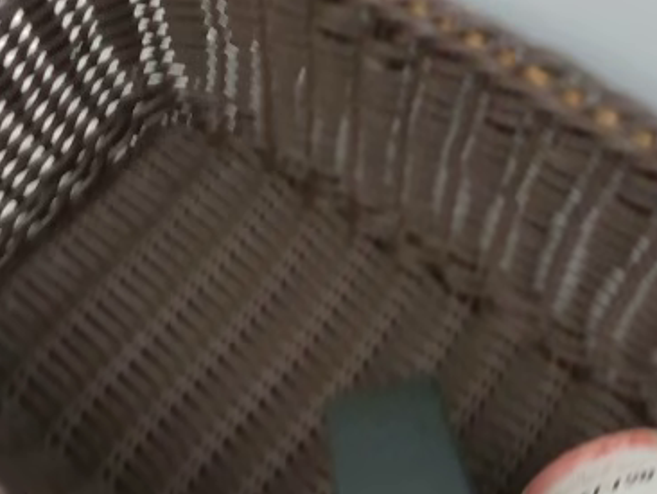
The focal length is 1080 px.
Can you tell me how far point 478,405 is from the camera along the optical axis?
0.342 m

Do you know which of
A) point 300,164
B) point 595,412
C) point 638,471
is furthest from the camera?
point 300,164

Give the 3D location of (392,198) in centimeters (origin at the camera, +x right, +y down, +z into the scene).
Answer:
(2.1, -1.6, 35.6)

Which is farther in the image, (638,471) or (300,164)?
(300,164)

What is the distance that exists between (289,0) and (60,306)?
12.6cm

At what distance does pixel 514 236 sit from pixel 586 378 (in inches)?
2.12

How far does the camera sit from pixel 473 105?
0.308m

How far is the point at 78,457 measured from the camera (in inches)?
13.53

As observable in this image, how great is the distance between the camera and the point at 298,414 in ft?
1.130

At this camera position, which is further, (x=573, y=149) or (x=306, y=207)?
(x=306, y=207)

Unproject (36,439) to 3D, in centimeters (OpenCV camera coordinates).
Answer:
(-9.1, 6.1, 34.5)

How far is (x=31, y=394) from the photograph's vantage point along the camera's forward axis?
35.5cm

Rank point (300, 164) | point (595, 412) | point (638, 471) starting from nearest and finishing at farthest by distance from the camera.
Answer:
point (638, 471) → point (595, 412) → point (300, 164)

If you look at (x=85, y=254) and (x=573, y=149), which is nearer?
(x=573, y=149)

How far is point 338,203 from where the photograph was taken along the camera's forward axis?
1.227ft

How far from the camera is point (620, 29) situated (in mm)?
318

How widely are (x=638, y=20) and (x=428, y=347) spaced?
120 millimetres

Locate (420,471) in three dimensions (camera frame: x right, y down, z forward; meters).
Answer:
(0.022, 0.052, 0.249)

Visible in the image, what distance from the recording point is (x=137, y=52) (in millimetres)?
380

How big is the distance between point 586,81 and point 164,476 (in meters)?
0.174

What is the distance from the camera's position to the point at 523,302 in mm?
342

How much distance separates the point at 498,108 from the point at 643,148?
0.145 ft

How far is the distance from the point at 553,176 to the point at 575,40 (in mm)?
54
